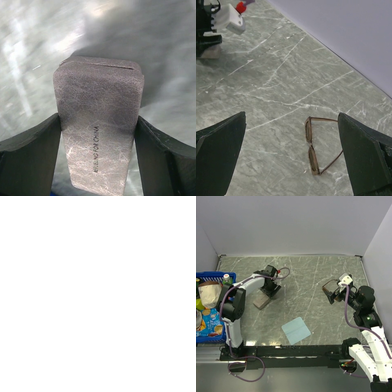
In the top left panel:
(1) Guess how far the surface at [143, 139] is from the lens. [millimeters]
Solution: 108
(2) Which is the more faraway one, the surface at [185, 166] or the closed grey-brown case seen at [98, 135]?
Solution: closed grey-brown case seen at [98, 135]
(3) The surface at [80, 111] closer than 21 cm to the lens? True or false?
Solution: True
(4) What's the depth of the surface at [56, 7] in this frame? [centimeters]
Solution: 12
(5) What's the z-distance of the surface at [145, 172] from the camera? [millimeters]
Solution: 103
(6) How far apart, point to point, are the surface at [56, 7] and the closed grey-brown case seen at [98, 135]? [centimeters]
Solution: 11
